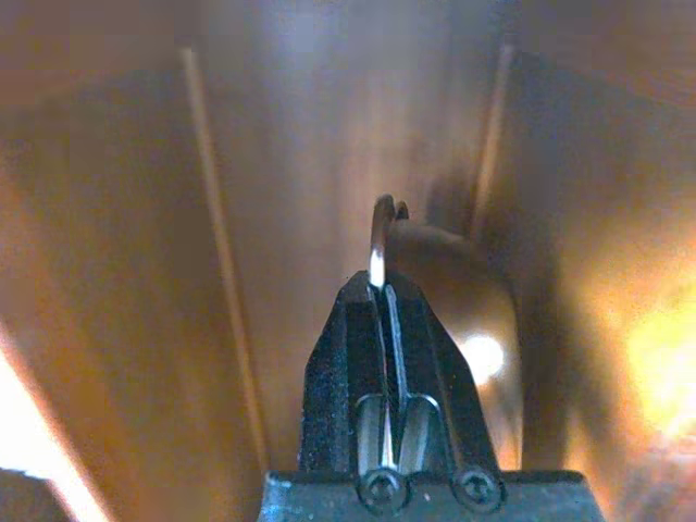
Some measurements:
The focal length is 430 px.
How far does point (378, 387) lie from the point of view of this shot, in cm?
7.1 centimetres.
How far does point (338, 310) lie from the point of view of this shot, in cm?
8.7 centimetres.
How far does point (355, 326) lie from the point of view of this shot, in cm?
8.2 centimetres.
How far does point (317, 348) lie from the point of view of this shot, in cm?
8.0 centimetres.
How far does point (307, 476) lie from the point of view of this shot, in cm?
6.0 centimetres.
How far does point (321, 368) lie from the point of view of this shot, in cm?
7.6 centimetres.
